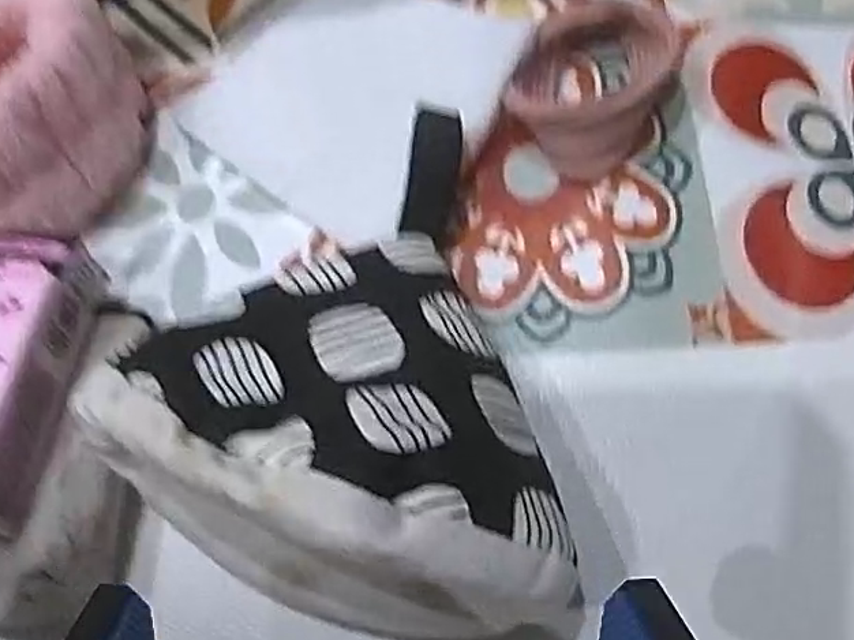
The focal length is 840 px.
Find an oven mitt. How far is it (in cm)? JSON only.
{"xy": [343, 440], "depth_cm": 14.3}
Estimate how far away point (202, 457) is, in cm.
14.2
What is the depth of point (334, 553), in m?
0.14
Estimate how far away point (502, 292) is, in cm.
19.9
